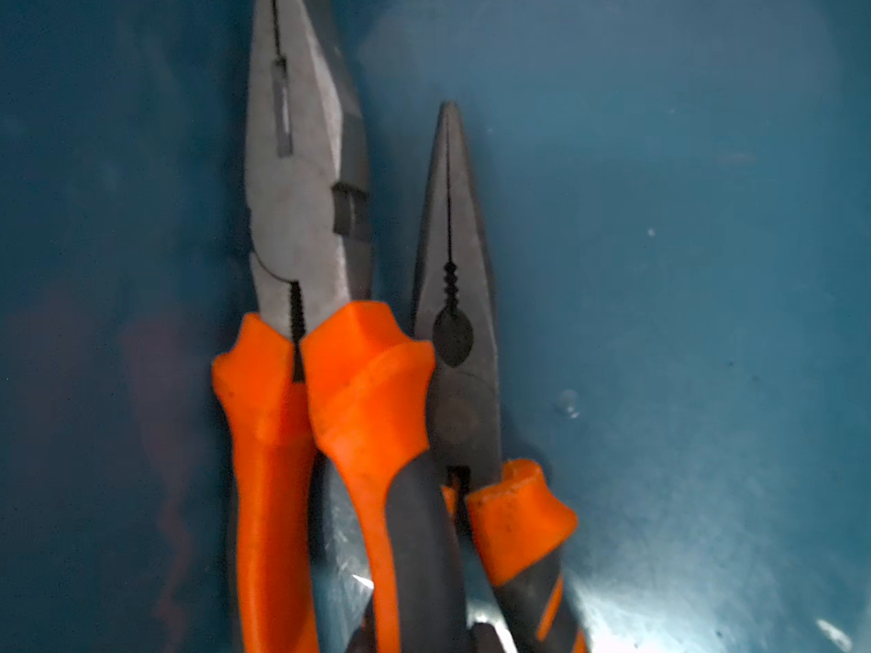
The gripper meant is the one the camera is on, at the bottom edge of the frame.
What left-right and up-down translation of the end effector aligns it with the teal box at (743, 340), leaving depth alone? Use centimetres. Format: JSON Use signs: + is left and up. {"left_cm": -6.7, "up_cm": 5.4}
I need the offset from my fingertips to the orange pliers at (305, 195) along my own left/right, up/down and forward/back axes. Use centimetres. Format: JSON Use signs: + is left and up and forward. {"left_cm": 1.8, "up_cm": 8.0, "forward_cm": 2.4}
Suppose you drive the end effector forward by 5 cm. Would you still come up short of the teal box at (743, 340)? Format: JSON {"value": false}
